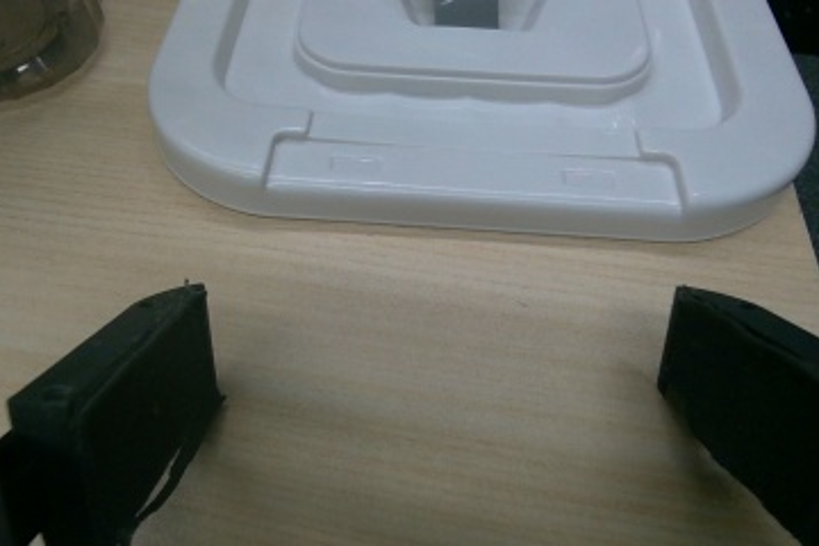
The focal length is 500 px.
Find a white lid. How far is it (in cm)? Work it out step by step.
Pixel: (481, 112)
Endpoints: (153, 120), (813, 120)
Span in the image = 813 - 153 = 660 px
Real span ≈ 15.4 cm
Depth = focal length * real span / span in the image = 500 * 15.4 / 660 = 11.7 cm
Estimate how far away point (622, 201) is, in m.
0.107
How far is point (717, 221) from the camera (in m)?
0.108
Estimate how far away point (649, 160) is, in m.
0.112
